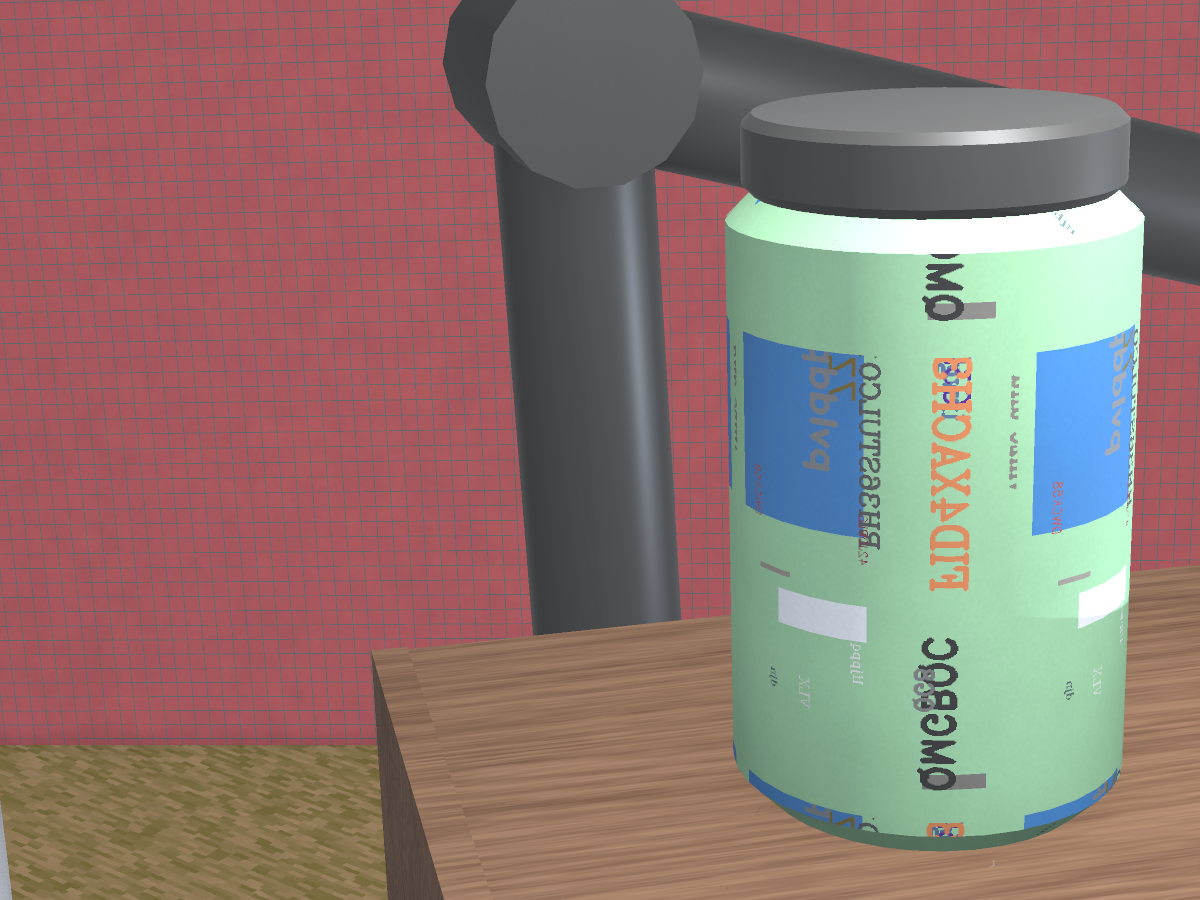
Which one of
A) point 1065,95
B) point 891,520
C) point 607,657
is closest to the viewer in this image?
point 891,520

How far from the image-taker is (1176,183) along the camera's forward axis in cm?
66.1

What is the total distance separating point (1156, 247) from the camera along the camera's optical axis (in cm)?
66.9

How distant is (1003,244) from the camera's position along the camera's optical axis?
355 mm

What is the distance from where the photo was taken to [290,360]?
12.577 ft

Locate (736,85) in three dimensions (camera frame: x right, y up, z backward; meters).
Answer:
(0.041, 0.108, -0.617)

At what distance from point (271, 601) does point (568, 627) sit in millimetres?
3379

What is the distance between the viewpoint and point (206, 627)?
399.5 cm

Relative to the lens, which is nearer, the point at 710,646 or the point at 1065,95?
the point at 1065,95

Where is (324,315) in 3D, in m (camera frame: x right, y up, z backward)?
(-0.504, 0.246, -3.805)

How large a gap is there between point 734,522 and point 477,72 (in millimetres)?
242

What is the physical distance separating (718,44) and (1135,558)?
11.022 feet

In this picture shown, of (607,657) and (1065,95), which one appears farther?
(607,657)

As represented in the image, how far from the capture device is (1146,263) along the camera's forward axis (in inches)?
26.59

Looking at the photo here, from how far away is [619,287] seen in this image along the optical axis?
2.048 ft

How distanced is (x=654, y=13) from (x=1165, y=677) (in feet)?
0.799

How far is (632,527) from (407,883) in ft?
0.690

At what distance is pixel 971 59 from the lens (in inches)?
141.56

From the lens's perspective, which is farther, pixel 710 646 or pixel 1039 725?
pixel 710 646

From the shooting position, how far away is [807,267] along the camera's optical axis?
0.364 meters

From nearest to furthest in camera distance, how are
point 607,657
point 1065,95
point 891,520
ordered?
point 891,520 < point 1065,95 < point 607,657

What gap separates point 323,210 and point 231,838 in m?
1.131

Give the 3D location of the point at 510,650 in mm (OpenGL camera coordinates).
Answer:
(-21, -48, -497)
